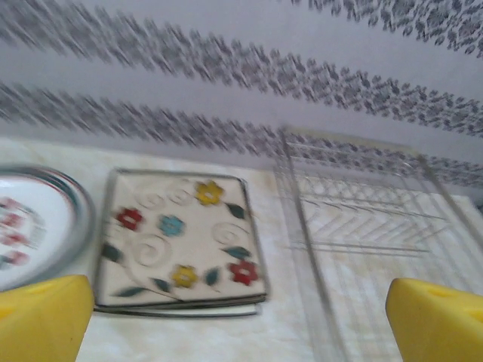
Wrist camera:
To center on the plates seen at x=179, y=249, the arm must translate left.
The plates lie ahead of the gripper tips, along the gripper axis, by 10 in.
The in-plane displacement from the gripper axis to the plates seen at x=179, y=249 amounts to 3 in to the left and 7 in down.
